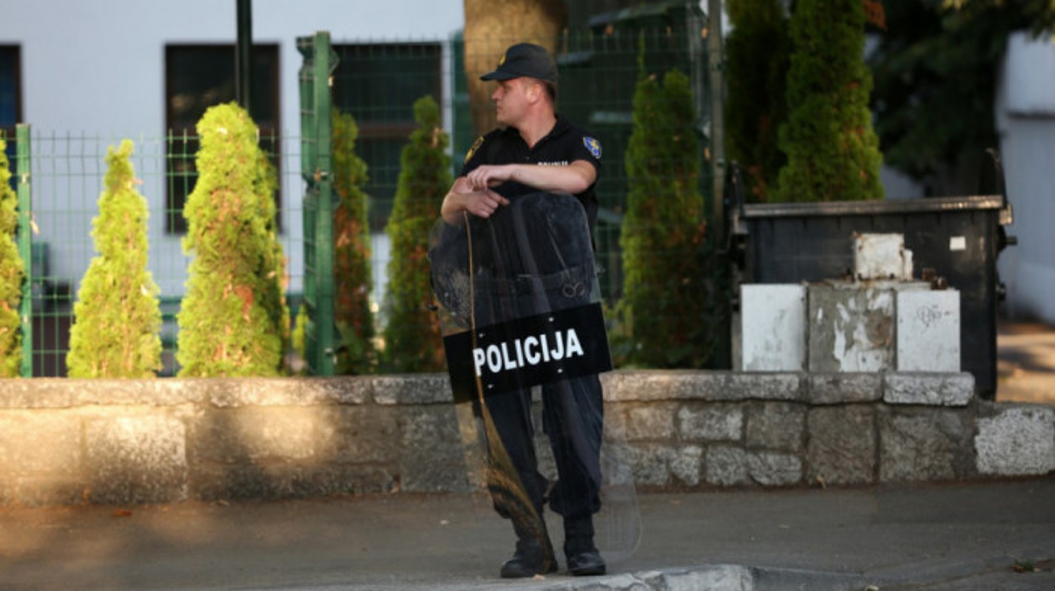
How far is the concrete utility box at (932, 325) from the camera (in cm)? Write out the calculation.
Edges: (928, 289), (928, 372)
True span ≈ 38.5 cm
Span in the image = 372 - 289 = 83 px
Focal length ≈ 3700 px
Distance from the camera = focal length × true span / span in the image = 3700 × 38.5 / 83 = 1716.3 cm
